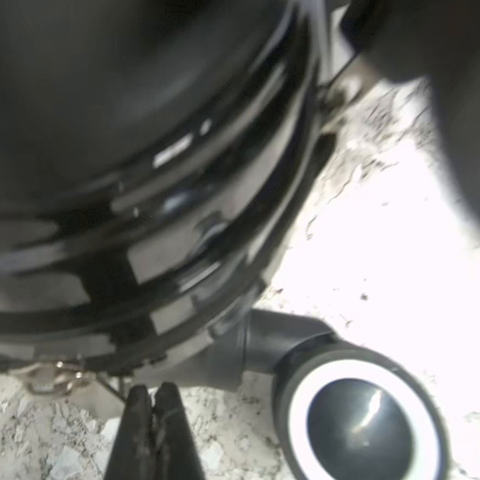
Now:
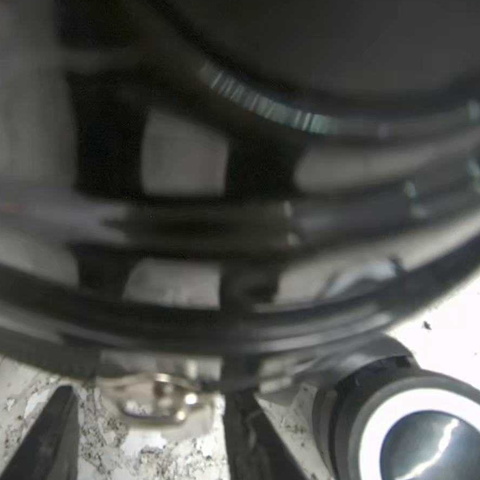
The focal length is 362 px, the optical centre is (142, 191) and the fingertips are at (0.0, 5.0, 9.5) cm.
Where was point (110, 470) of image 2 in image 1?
[93, 453]
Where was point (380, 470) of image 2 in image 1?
[307, 433]
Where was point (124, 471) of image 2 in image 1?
[104, 453]
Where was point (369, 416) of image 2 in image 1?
[294, 390]
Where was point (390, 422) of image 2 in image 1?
[313, 393]
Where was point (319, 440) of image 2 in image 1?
[269, 408]
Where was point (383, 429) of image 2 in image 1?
[307, 399]
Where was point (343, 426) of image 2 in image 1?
[278, 401]
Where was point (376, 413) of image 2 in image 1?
[300, 387]
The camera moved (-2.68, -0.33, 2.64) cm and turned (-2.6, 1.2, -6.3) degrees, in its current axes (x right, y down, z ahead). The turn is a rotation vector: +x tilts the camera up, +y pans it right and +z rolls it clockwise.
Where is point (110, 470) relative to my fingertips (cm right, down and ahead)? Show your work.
Same point in image 1: (93, 453)
Lens distortion: small
Without the rotation = (93, 453) rotated by (2.6, -1.2, 6.3) degrees = (60, 423)
Disparity in x = 60 − 110 = -50 px
Pixels from centre = 60 − 142 = -82 px
Depth = (focal length × move right − pixels from centre × move ahead) ÷ disparity = (362 × (-2.68) − (-82) × 2.64) ÷ (-50) = (-970.16 − (-216.48)) ÷ (-50) = -753.68 ÷ (-50) = 15.1 cm
Right of the camera ≈ -1.3 cm
Down from the camera ≈ 10.9 cm
From the fingertips = (right, down, depth) − fingertips = (-1.3, 10.9, 15.1) − (0.0, 5.0, 9.5) = (-1.3, 5.9, 5.6) cm
Between the fingers? no
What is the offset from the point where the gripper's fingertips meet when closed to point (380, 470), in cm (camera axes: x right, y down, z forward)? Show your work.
Same point in image 1: (307, 433)
Lens distortion: small
Without the rotation = (307, 433) rotated by (2.6, -1.2, 6.3) degrees = (268, 423)
Disparity in x = 268 − 380 = -112 px
Pixels from centre = 268 − 142 = 126 px
Depth = (focal length × move right − pixels from centre × move ahead) ÷ disparity = (362 × (-2.68) − 126 × 2.64) ÷ (-112) = (-970.16 − 332.64) ÷ (-112) = -1302.8 ÷ (-112) = 11.6 cm
Right of the camera ≈ 7.6 cm
Down from the camera ≈ 8.4 cm
From the fingertips = (right, down, depth) − fingertips = (7.6, 8.4, 11.6) − (0.0, 5.0, 9.5) = (7.6, 3.4, 2.1) cm
Between the fingers? no
